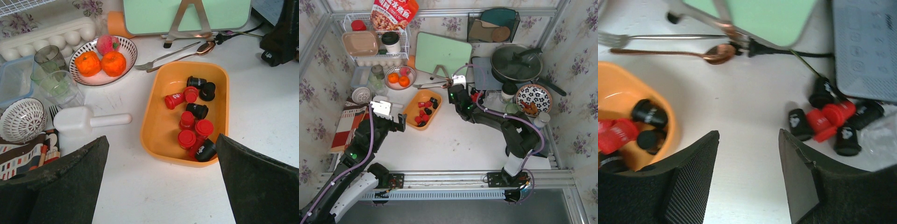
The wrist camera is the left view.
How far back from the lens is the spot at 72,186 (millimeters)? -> 86 mm
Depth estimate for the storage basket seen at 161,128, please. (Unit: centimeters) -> 42.6 cm
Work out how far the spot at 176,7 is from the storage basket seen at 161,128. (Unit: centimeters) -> 33.7 cm
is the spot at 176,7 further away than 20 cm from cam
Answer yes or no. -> yes
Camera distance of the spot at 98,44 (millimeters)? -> 540 mm
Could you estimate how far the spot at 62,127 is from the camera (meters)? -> 0.423 m
